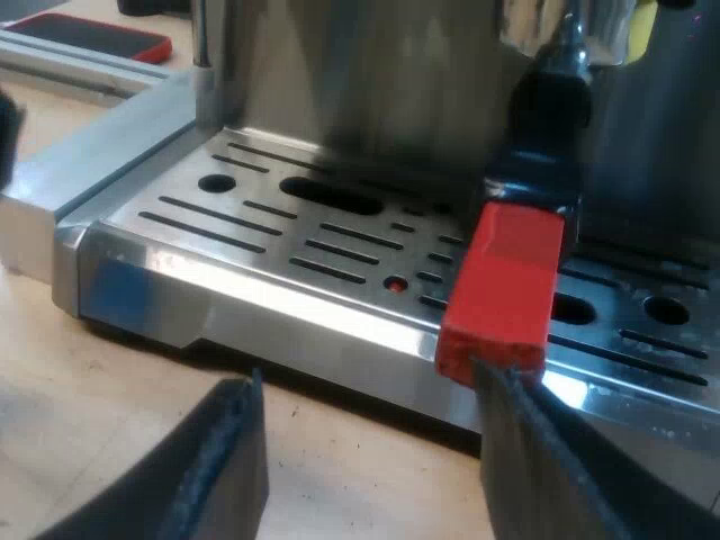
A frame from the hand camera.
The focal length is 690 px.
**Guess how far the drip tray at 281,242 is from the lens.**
315 mm

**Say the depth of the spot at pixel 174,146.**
390 mm

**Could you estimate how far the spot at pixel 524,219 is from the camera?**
163 mm

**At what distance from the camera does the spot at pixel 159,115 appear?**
420 mm

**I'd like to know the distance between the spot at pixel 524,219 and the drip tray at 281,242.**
170 mm

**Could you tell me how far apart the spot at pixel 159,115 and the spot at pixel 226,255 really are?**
160 mm

